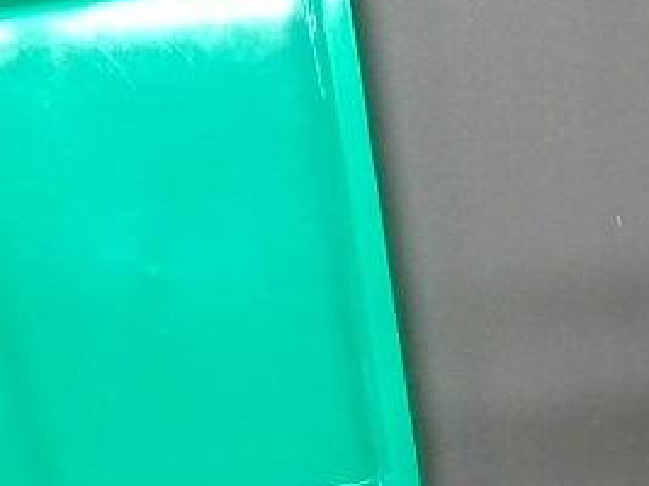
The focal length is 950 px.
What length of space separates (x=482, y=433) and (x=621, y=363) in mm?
88

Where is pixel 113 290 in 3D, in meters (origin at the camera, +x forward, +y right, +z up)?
(0.536, -0.115, -0.027)

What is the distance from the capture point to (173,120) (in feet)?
1.692

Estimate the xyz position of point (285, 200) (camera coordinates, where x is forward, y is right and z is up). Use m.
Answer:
(0.515, -0.019, 0.022)

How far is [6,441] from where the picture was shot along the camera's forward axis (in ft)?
1.824

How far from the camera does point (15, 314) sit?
0.545 m

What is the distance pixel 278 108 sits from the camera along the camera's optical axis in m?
0.507

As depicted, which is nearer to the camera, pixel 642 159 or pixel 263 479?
pixel 642 159

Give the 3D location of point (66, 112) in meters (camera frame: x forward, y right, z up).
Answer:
(0.522, -0.134, 0.067)

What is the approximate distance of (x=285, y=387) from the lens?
53.3 cm

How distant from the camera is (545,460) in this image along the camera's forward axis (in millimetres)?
523

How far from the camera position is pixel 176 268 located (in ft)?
1.736

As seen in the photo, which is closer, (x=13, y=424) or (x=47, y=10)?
(x=47, y=10)

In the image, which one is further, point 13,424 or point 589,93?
point 13,424

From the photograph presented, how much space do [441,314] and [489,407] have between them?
61 mm

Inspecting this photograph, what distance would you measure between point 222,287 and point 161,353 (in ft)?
0.172

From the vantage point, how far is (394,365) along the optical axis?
1.615 feet

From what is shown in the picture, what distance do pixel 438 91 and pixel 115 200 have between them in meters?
0.183

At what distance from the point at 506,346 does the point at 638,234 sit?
3.70 inches

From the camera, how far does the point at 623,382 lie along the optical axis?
0.509 metres

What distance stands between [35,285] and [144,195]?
0.081m
